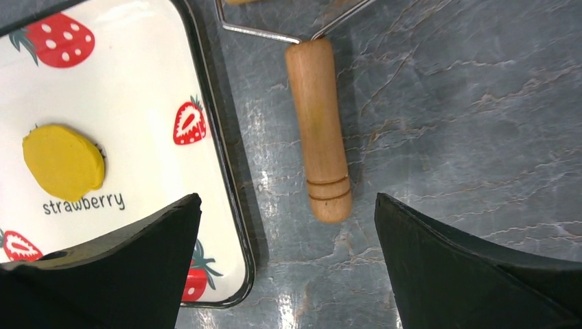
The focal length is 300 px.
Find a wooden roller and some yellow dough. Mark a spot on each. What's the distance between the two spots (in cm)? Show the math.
Wooden roller: at (308, 55), depth: about 16.5 cm
Yellow dough: at (63, 157), depth: about 27.1 cm
Offset in the image plane: about 22.6 cm
Depth offset = 27.1 - 16.5 = 10.6 cm
Total distance = sqrt(offset in the image plane^2 + depth offset^2) = sqrt(22.6^2 + 10.6^2) = 25.0 cm
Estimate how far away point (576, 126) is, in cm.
16.8
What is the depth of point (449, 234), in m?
0.092
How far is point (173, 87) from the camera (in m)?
0.229
